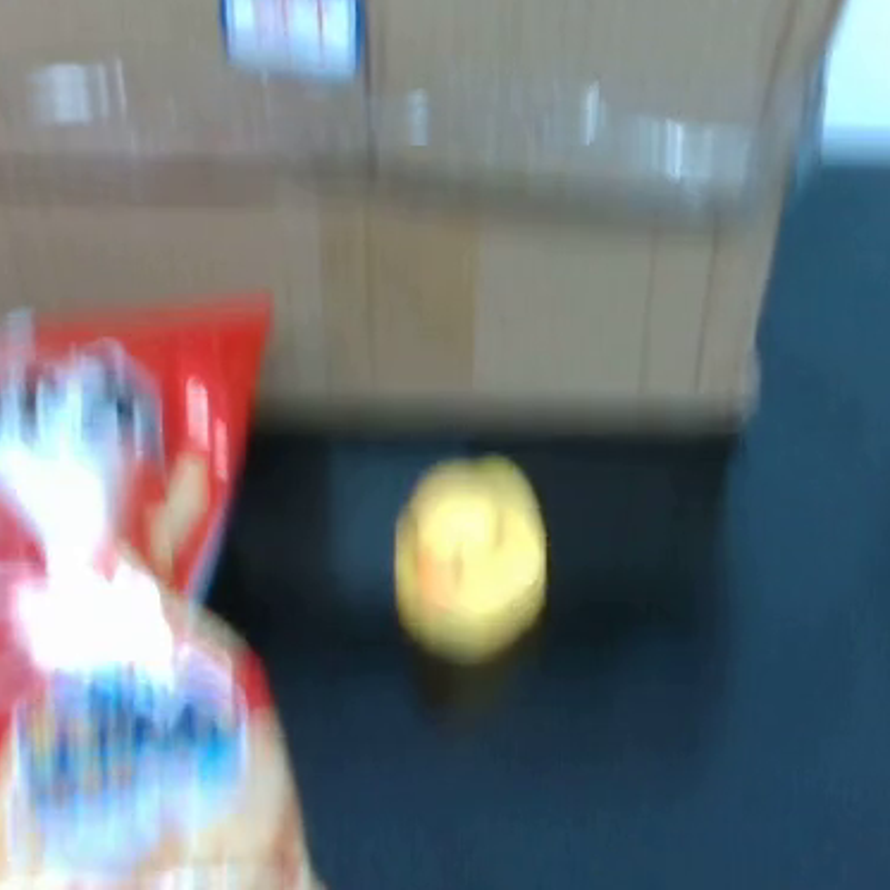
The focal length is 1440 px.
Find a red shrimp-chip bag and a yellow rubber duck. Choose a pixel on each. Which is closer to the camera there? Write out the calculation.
Red shrimp-chip bag: at (15, 631), depth ≈ 34.7 cm
Yellow rubber duck: at (471, 557), depth ≈ 42.8 cm
Comparison: 34.7 < 42.8
Closer to the camera: red shrimp-chip bag
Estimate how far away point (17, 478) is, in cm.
37.4
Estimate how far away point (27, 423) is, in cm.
38.9
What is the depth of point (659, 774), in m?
0.410
